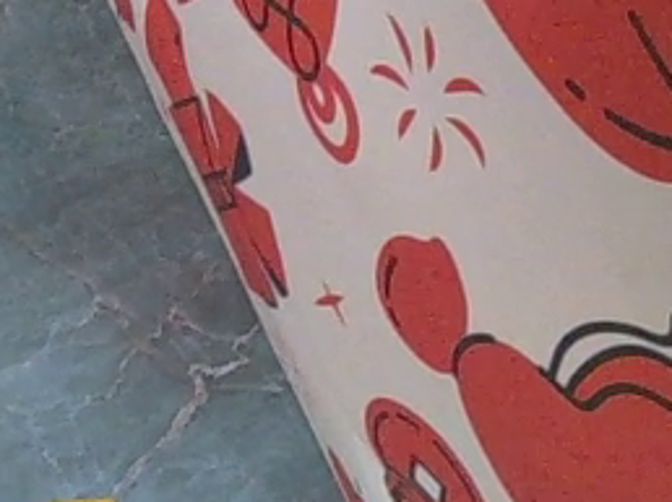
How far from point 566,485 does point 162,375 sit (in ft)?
0.434

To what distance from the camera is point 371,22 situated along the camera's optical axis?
12.8 centimetres

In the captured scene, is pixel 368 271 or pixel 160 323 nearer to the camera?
pixel 368 271

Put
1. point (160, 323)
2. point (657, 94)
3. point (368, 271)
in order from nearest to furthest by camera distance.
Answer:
1. point (657, 94)
2. point (368, 271)
3. point (160, 323)

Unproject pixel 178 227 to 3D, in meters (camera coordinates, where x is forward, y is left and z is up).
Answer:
(0.261, 0.039, 0.006)

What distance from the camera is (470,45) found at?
0.112 metres

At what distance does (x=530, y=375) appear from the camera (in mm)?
133

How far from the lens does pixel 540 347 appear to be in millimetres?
127

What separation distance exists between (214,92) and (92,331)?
0.083 meters

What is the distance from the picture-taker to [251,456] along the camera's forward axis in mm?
251

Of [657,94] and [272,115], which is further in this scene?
[272,115]

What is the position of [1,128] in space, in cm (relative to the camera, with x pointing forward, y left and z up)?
(25.7, 8.2, 3.0)

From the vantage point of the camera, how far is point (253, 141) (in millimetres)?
184

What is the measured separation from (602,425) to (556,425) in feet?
0.036

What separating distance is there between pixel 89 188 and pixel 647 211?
185mm

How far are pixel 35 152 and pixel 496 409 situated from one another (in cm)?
15.4

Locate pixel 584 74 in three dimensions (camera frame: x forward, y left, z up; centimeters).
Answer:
(9.7, -2.4, 1.7)

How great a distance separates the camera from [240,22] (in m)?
0.167

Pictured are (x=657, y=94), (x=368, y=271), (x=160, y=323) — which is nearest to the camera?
(x=657, y=94)

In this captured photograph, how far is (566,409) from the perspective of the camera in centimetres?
12.9

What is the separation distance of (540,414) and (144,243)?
0.145m

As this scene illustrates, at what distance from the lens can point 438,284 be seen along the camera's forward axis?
0.472 feet
